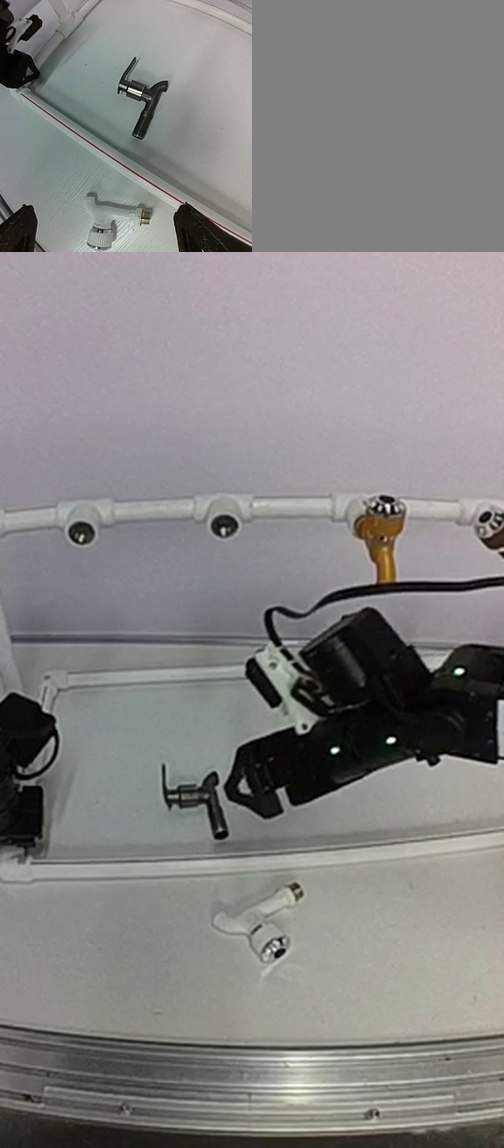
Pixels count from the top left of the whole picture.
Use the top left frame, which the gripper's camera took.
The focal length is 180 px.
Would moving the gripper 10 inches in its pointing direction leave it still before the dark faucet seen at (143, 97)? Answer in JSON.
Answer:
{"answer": false}
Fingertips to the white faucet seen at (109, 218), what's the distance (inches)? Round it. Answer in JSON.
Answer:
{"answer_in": 7}
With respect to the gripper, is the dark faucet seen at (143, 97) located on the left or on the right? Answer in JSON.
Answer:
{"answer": "right"}
